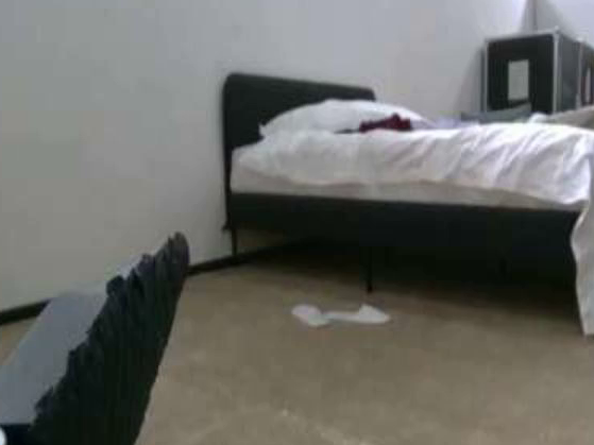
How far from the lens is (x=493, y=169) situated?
1867 mm

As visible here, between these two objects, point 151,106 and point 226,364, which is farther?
point 151,106

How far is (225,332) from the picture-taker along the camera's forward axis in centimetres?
198.6

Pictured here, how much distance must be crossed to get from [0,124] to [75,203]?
0.37 meters

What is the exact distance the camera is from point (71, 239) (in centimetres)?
245.0

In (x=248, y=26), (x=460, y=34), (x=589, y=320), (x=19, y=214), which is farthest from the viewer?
(x=460, y=34)

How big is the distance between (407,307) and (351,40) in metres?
2.06

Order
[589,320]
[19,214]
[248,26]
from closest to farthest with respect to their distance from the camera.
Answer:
[589,320] → [19,214] → [248,26]

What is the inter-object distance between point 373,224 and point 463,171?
48.5 cm

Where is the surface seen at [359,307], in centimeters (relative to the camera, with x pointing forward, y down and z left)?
(219.6, 27.2, -26.9)

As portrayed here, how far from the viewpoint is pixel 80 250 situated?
2477 mm

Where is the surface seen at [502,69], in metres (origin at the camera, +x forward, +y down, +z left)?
(5.138, -1.165, -2.078)

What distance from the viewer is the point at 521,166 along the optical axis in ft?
5.89

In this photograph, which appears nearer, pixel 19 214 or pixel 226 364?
pixel 226 364

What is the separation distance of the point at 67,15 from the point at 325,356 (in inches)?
64.47

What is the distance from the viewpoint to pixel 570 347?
1.62 meters

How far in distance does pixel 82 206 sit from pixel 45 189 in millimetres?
163

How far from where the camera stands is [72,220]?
2.45 meters

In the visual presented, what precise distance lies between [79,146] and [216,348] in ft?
3.60

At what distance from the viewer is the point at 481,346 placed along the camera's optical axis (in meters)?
1.70

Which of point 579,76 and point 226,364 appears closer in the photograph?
point 226,364

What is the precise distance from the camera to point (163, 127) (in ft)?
9.08

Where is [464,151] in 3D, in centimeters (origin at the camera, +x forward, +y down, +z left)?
(197.1, -20.7, -65.0)
